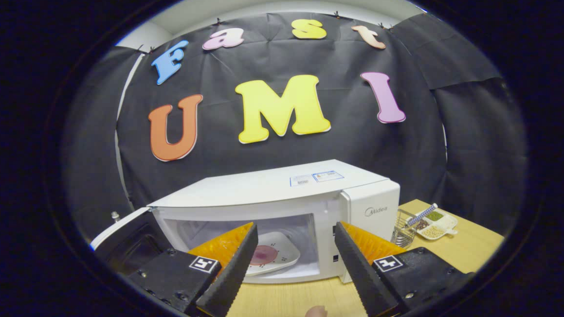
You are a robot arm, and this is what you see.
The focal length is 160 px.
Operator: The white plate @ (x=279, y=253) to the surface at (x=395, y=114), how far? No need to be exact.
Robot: 0.76 m
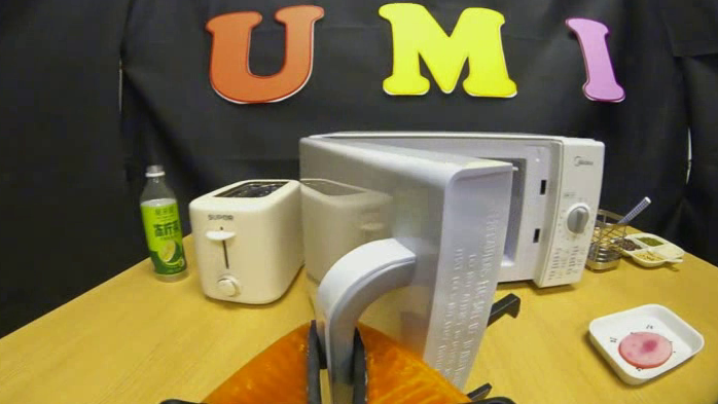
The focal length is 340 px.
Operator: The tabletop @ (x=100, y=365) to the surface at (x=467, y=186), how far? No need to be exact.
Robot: 0.38 m
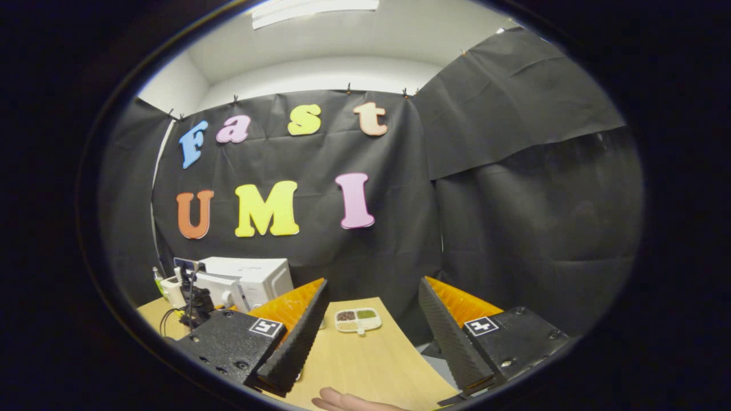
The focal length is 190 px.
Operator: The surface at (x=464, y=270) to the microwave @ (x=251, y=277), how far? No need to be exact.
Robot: 0.88 m
